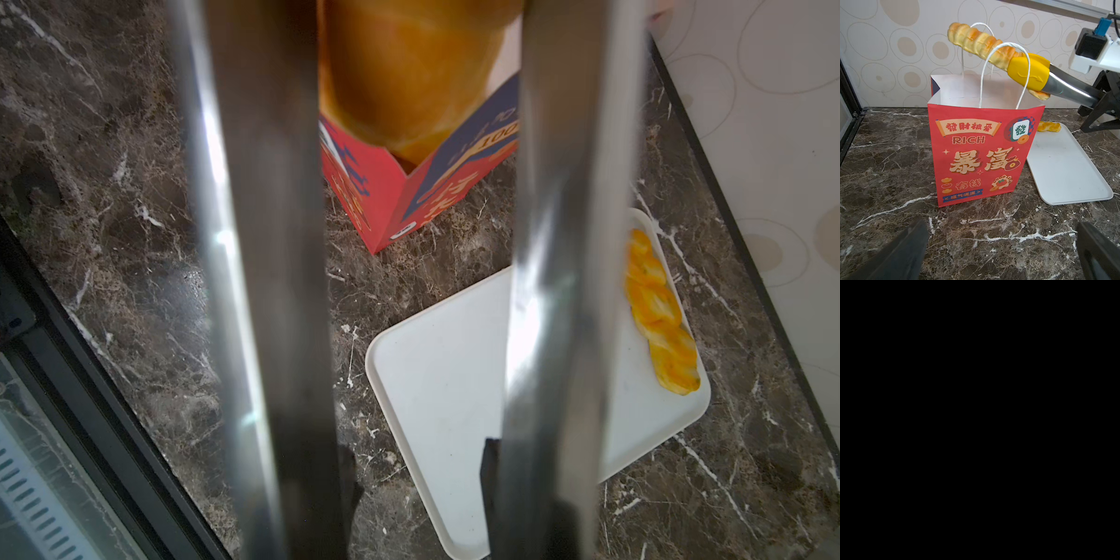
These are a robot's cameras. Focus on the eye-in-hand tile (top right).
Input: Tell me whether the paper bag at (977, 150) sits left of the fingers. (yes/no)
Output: Yes.
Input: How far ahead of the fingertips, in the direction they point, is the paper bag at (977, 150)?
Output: Approx. 0.212 m.
